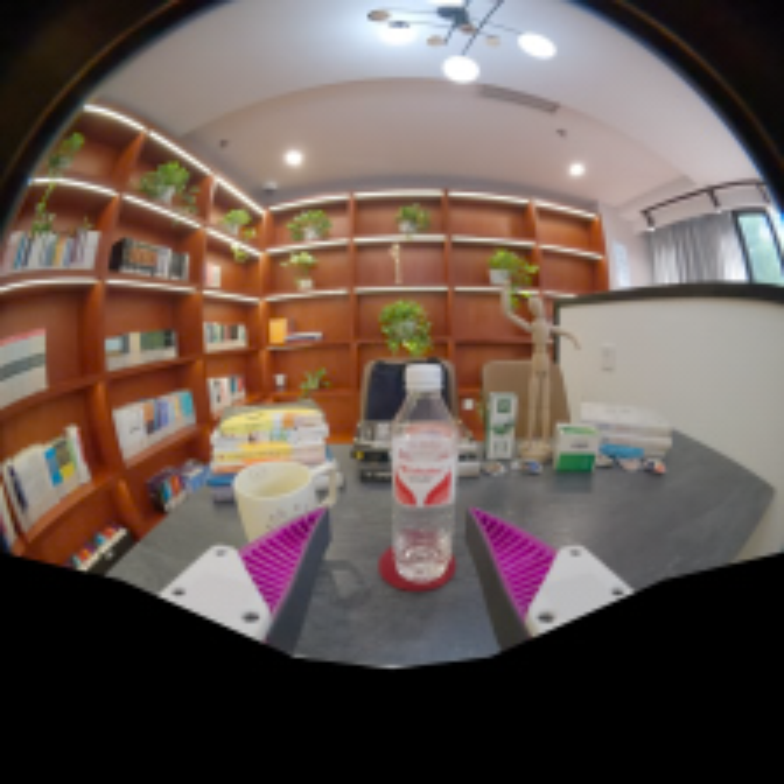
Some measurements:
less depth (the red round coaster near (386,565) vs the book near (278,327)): the red round coaster
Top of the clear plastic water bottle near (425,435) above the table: 219mm
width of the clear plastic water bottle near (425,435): 55mm
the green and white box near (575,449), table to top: 77mm
